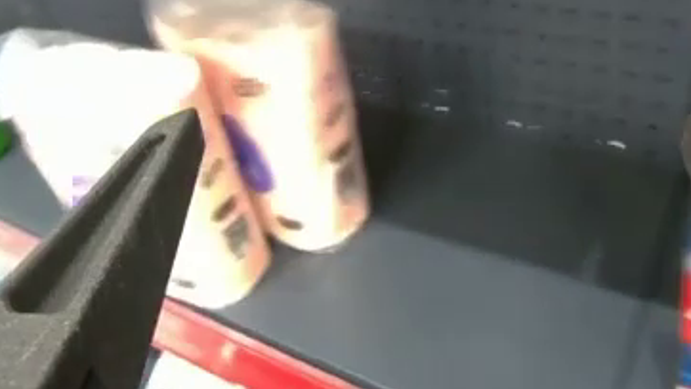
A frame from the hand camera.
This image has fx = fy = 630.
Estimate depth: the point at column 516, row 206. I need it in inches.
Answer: 20.7 inches
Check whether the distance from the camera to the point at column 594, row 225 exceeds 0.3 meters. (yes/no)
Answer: Yes
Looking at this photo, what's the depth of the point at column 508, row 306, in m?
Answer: 0.452 meters
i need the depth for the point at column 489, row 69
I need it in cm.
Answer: 57.0 centimeters
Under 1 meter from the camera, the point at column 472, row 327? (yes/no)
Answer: Yes
